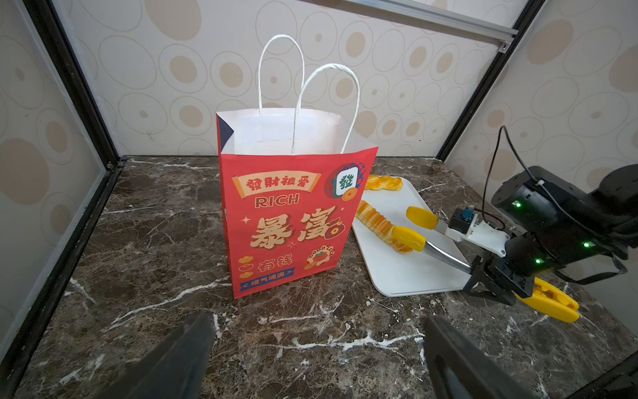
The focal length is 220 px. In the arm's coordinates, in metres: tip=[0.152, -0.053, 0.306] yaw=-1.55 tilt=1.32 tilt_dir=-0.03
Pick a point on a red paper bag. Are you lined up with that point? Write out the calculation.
Red paper bag: pixel (295, 164)
Going straight down, the gripper lands: below the picture
Error right in the picture ~ -0.015 m
Error up in the picture ~ 0.185 m
Picture right, in the arm's axes = (cos(yaw), sin(yaw)) = (cos(-1.55), sin(-1.55)) = (0.021, -1.000)
Picture up, in the arm's axes = (-sin(yaw), cos(yaw)) = (1.000, 0.021)
Move = error right * picture right + error up * picture up = -0.015 * (0.021, -1.000) + 0.185 * (1.000, 0.021) = (0.185, 0.019) m
Goal = tip + move = (0.152, -0.053) + (0.185, 0.019) = (0.337, -0.034) m
Distance to move = sqrt(0.185**2 + 0.019**2) = 0.186 m
Lined up (within 0.02 m)? 0.186 >= 0.02, so no
